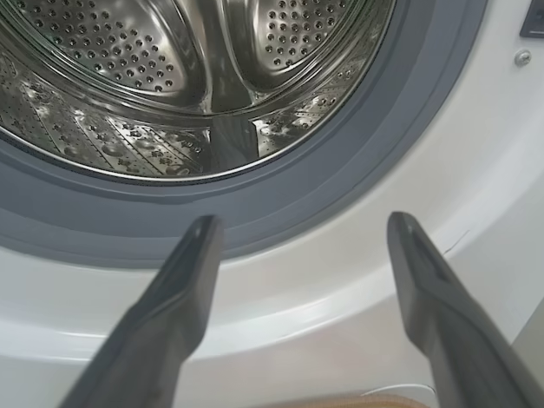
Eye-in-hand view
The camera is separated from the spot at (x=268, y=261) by 313 mm.
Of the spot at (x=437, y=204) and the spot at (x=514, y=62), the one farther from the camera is the spot at (x=437, y=204).
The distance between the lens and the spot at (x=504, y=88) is 231 mm.
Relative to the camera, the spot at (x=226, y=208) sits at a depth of 298 mm.
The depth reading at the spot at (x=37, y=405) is 372 mm.
